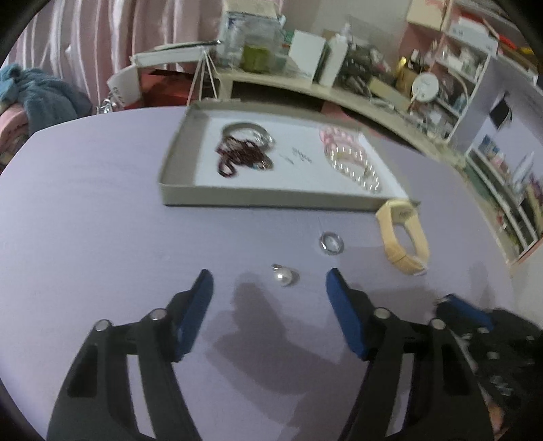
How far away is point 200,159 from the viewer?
21.5 cm

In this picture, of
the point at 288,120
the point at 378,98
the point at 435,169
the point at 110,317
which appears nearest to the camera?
the point at 110,317

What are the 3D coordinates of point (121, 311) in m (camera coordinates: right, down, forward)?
(-0.105, 0.064, 0.108)

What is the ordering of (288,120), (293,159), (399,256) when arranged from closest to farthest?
(399,256)
(293,159)
(288,120)

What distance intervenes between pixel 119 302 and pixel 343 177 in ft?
0.877

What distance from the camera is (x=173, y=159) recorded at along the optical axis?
187mm

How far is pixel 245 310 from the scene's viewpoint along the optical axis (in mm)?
132

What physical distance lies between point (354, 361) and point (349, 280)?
69 millimetres

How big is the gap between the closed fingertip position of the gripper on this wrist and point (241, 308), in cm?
3.1

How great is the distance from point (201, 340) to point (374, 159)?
1.101 feet

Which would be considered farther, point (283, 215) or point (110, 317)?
point (283, 215)

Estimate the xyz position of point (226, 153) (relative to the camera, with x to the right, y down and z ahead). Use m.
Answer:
(-0.049, -0.076, 0.220)

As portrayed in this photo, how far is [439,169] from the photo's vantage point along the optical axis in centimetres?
39.9

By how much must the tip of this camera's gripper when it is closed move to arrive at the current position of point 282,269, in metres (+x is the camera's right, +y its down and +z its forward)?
(0.009, 0.000, 0.017)

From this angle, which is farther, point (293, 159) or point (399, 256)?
point (293, 159)

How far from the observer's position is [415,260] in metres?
0.164

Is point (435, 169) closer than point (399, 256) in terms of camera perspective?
No

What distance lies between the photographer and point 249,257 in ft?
0.520

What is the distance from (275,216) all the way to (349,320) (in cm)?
12.2

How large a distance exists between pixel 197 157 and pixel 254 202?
94mm

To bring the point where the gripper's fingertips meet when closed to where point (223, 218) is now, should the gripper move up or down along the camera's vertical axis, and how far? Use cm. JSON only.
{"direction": "up", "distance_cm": 3.7}

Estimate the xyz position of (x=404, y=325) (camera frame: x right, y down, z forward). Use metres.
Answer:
(0.056, 0.043, 0.065)

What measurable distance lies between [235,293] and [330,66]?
2.566 ft

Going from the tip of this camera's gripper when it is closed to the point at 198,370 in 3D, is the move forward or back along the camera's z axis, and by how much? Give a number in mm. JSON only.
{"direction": "back", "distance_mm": 30}

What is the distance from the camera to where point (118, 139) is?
0.218m

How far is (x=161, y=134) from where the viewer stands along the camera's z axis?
23.8 cm

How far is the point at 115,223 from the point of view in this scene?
0.148 m
